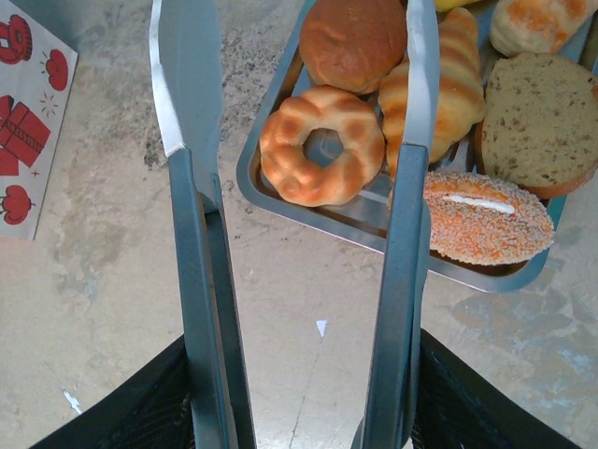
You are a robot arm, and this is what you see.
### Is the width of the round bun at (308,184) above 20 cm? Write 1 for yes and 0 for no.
0

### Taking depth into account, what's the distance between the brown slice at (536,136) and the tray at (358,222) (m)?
approx 0.147 m

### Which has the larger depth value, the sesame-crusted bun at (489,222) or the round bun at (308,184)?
The round bun.

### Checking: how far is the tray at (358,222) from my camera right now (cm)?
31.0 cm, roughly.

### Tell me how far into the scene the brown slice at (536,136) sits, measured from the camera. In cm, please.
I'd estimate 26.8 cm.

